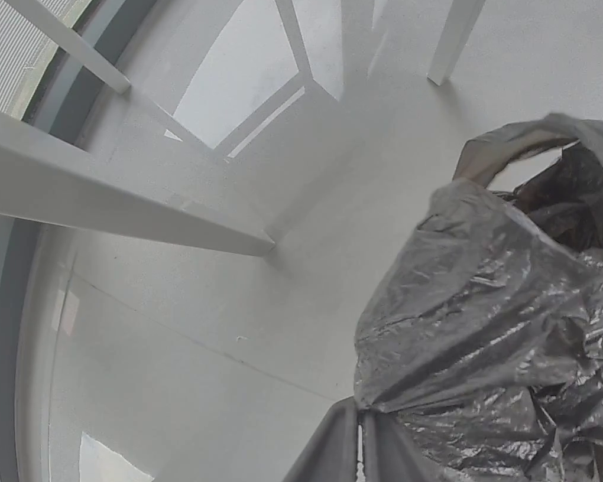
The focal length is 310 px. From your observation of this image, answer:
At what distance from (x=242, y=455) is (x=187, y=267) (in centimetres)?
27.1

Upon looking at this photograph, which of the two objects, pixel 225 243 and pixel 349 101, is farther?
pixel 349 101

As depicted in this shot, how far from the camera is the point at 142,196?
0.499ft

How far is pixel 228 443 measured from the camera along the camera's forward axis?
0.382 metres

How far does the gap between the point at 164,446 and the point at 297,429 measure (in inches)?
8.45

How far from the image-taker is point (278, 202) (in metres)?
0.397

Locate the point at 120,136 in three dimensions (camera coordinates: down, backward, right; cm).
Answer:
(-16.5, -45.1, -29.4)

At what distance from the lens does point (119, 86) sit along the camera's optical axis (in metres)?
0.440

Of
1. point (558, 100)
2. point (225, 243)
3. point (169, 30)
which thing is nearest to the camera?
point (225, 243)

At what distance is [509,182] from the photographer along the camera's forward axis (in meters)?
0.370

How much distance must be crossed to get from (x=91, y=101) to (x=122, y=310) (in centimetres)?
35.0

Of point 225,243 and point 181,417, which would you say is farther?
point 181,417

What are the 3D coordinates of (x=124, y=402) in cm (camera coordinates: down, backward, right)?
(24.4, -41.4, -28.0)

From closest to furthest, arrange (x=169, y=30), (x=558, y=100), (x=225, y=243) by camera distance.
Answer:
(x=225, y=243) → (x=558, y=100) → (x=169, y=30)

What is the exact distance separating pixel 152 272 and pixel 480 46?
1.930 ft

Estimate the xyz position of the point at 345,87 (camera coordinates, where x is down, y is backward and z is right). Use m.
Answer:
(-0.214, -0.395, 0.056)

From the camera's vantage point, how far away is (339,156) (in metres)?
0.388

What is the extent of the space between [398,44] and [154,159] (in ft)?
1.301

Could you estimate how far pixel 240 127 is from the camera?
16.36 inches

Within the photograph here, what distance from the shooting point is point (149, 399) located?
407 millimetres

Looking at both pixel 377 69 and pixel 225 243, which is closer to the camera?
pixel 225 243

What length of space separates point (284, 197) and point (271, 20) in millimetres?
294

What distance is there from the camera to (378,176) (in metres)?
0.377
